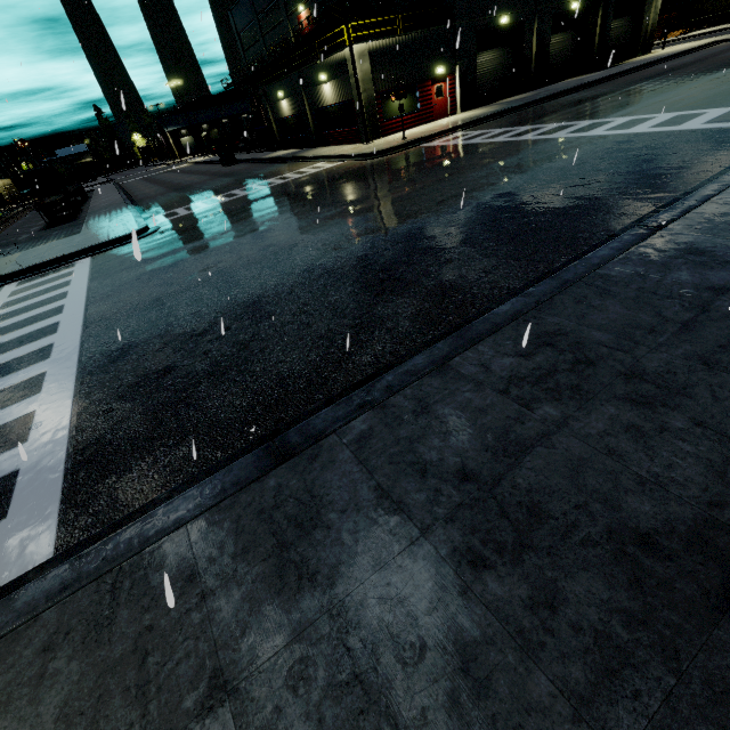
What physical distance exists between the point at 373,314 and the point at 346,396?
6.32 feet

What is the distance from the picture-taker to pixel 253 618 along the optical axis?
2.23 metres

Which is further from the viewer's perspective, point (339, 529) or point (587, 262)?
point (587, 262)

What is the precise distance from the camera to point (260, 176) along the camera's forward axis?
930 inches

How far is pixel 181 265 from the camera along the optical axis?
10180mm

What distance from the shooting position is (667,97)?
15227mm

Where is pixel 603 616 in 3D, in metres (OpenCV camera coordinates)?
(1.23, 1.30, 1.89)

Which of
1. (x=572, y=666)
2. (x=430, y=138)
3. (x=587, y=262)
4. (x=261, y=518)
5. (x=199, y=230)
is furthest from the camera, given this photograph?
(x=430, y=138)

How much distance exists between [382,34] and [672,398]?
118 feet

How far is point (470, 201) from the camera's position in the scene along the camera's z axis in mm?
9250

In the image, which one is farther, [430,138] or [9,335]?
[430,138]

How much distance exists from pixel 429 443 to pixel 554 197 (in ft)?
25.0

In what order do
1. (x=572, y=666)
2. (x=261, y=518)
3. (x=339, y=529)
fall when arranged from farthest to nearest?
(x=261, y=518), (x=339, y=529), (x=572, y=666)

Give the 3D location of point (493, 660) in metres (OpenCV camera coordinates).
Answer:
(0.65, 1.49, 1.84)

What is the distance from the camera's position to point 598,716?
161 centimetres

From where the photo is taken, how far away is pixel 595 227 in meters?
6.38

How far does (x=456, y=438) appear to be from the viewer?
9.86 feet

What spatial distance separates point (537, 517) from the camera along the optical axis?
2.36 metres

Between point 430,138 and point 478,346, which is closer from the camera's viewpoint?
point 478,346

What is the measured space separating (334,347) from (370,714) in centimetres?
383

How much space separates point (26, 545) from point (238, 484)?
2219 millimetres

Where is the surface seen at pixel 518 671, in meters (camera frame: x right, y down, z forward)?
(0.75, 1.50, 1.79)

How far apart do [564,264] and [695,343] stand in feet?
8.19
